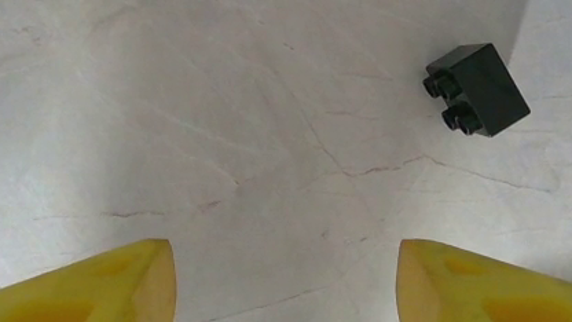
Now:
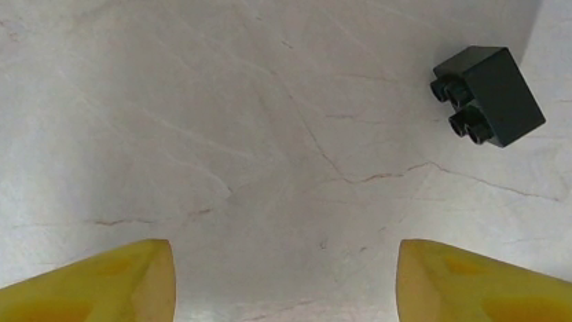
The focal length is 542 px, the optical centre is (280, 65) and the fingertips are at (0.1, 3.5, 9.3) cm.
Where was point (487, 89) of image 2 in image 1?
[474, 82]
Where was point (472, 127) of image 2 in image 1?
[461, 119]
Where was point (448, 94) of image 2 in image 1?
[439, 89]
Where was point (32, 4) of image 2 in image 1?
[54, 12]
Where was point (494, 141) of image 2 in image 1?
[482, 131]
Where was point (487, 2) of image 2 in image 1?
[475, 4]
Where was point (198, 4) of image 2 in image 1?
[206, 10]
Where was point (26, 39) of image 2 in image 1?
[48, 43]
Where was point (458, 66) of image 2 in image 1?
[447, 62]
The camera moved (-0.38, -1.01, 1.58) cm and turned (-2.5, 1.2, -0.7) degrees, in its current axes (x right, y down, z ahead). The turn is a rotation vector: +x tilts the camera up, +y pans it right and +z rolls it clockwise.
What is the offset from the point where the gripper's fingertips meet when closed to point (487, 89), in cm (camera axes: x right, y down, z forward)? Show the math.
In image 1: (474, 82)
Lens distortion: small
Without the rotation = (474, 82) rotated by (2.5, -1.2, 0.7) degrees = (461, 61)
Disparity in y = 61 - 89 = -28 px
Pixels from centre = 61 - 65 = -4 px
Depth = (focal length * move down - pixels from centre * move ahead) / disparity = (542 * (-1.01) - (-4) * 1.58) / (-28) = (-547.42 - (-6.32)) / (-28) = -541.1 / (-28) = 19.3 cm
Right of the camera = (x - centre x) * depth / focal length = (487 - 280) * 19.3 / 542 = 7.4 cm
Down from the camera = (y - centre y) * depth / focal length = (89 - 65) * 19.3 / 542 = 0.9 cm
From the fingertips = (right, down, depth) - fingertips = (7.4, 0.9, 19.3) - (0.1, 3.5, 9.3) = (7.3, -2.6, 10.0) cm
Would the fingertips close on that exact spot? no
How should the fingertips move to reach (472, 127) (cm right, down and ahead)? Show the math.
In image 1: (461, 119)
Lens distortion: small
Without the rotation = (461, 119) rotated by (2.5, -1.2, 0.7) degrees = (447, 97)
Disparity in y = 97 - 127 = -30 px
Pixels from centre = 97 - 65 = 32 px
Depth = (focal length * move down - pixels from centre * move ahead) / disparity = (542 * (-1.01) - 32 * 1.58) / (-30) = (-547.42 - 50.56) / (-30) = -597.98 / (-30) = 19.9 cm
Right of the camera = (x - centre x) * depth / focal length = (472 - 280) * 19.9 / 542 = 7.0 cm
Down from the camera = (y - centre y) * depth / focal length = (127 - 65) * 19.9 / 542 = 2.3 cm
From the fingertips = (right, down, depth) - fingertips = (7.0, 2.3, 19.9) - (0.1, 3.5, 9.3) = (6.9, -1.2, 10.6) cm
Would the fingertips close on that exact spot? no
